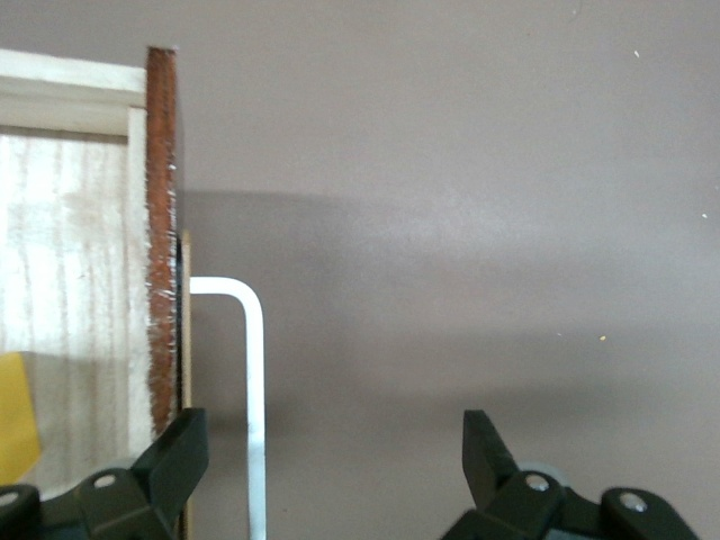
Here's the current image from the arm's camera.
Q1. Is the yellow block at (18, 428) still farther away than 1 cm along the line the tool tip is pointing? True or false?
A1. True

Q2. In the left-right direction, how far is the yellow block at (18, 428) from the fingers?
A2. 0.138 m left

